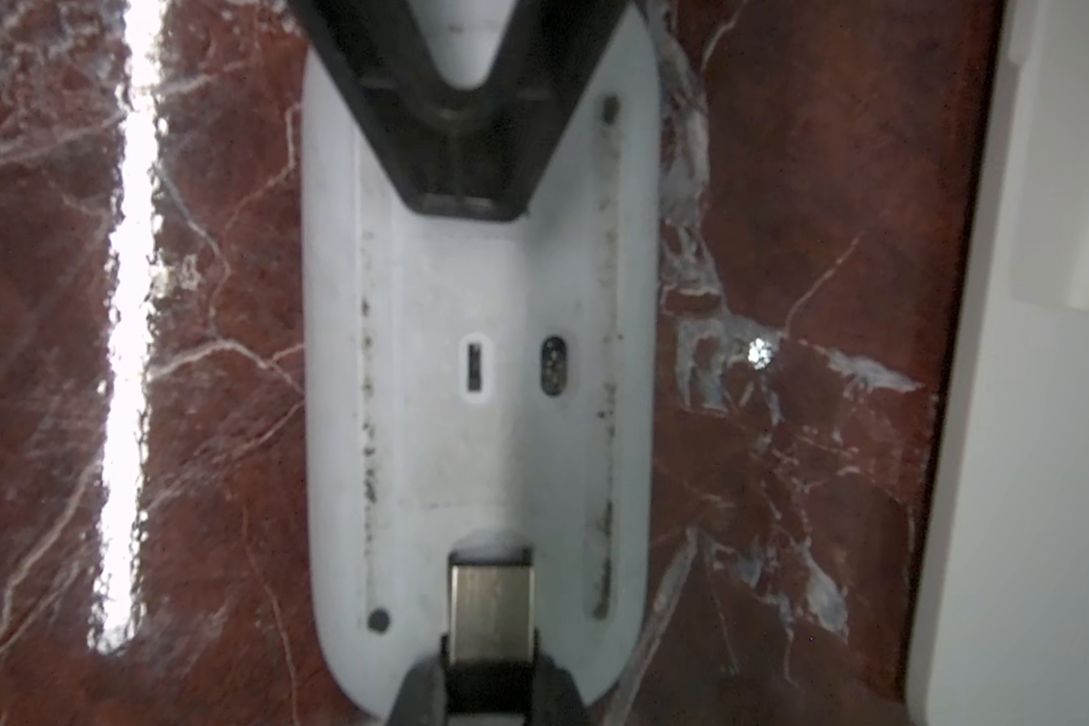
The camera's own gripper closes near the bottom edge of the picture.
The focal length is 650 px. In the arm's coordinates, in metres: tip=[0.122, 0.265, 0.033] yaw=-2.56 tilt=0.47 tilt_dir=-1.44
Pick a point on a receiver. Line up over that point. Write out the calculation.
Receiver: at (490, 613)
Going straight down, the gripper lands at: (489, 700)
Offset right in the image ≈ -0.001 m
Offset up in the image ≈ 0.014 m
Image right, in the arm's axes = (cos(yaw), sin(yaw)) = (cos(-2.56), sin(-2.56)) = (-0.836, -0.549)
Image up, in the arm's axes = (-sin(yaw), cos(yaw)) = (0.549, -0.836)
Move = offset right × image right + offset up × image up = -0.001 × (-0.836, -0.549) + 0.014 × (0.549, -0.836) = (0.009, -0.011) m
New position = tip + move = (0.122, 0.265) + (0.009, -0.011) = (0.131, 0.254) m
Length of the move = √(0.009² + (-0.011)²) = 0.014 m
Lined up before the move (within 0.02 m)? 0.014 < 0.02, so yes
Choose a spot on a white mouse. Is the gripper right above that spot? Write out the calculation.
White mouse: at (477, 383)
Going straight down, the gripper lands at: (489, 700)
Offset right in the image ≈ -0.002 m
Offset up in the image ≈ 0.044 m
Image right, in the arm's axes = (cos(yaw), sin(yaw)) = (cos(-2.56), sin(-2.56)) = (-0.836, -0.549)
Image up, in the arm's axes = (-sin(yaw), cos(yaw)) = (0.549, -0.836)
Move = offset right × image right + offset up × image up = -0.002 × (-0.836, -0.549) + 0.044 × (0.549, -0.836) = (0.026, -0.036) m
New position = tip + move = (0.122, 0.265) + (0.026, -0.036) = (0.148, 0.229) m
Length of the move = √(0.026² + (-0.036)²) = 0.044 m
Lined up (within 0.02 m)? 0.044 ≥ 0.02, so no
